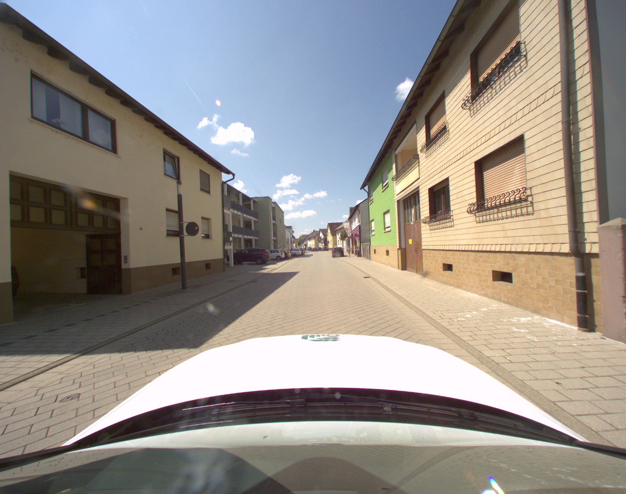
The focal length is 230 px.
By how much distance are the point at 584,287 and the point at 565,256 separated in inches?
21.8

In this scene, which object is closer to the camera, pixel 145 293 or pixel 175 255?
pixel 145 293

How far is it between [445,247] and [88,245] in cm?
1321

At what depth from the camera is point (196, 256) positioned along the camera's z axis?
13378 millimetres

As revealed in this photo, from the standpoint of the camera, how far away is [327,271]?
14.9 metres

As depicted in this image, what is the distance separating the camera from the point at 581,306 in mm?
3754

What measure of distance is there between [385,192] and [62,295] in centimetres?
1710

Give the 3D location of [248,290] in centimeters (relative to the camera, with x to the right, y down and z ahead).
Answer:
(-271, 176, 921)

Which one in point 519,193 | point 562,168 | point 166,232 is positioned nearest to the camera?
point 562,168

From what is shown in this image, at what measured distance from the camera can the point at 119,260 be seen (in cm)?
900

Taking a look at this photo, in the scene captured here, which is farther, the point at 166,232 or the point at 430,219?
the point at 166,232

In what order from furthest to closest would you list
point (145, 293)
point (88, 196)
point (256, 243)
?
point (256, 243) > point (145, 293) > point (88, 196)

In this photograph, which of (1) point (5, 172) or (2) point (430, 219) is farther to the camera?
(2) point (430, 219)

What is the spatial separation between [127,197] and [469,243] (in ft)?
39.0

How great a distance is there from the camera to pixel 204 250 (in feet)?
46.3

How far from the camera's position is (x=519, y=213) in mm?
4826

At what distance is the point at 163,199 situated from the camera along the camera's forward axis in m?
10.9

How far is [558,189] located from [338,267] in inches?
571

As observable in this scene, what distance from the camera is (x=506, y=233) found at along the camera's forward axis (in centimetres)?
521

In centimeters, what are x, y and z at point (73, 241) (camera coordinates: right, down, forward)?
(-981, -17, 942)

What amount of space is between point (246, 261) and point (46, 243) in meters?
14.3

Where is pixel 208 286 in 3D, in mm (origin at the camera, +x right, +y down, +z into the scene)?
(-4977, 1849, 10734)

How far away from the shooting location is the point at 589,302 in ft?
12.0
